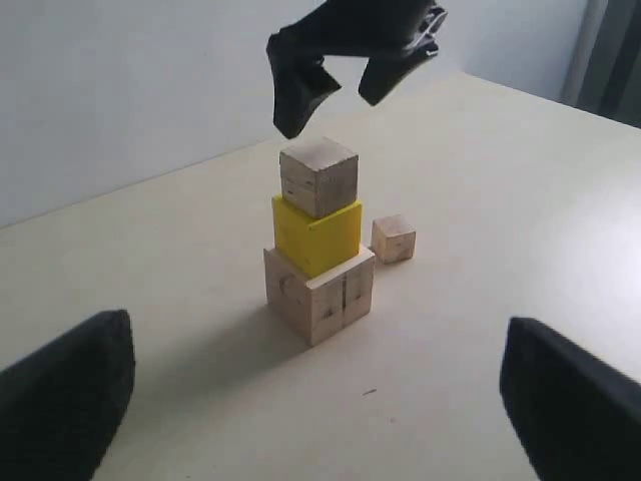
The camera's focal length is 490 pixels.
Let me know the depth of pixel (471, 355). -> Looks like 0.476 metres.
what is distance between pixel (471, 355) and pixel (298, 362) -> Roughly 0.165 metres.
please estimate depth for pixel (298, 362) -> Looks like 0.470 metres.
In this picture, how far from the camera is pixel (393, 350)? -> Somewhere near 0.481 metres.
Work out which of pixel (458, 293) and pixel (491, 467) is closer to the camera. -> Pixel (491, 467) is closer to the camera.
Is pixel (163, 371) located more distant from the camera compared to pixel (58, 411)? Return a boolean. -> true
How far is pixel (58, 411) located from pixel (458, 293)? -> That's roughly 0.501 metres.
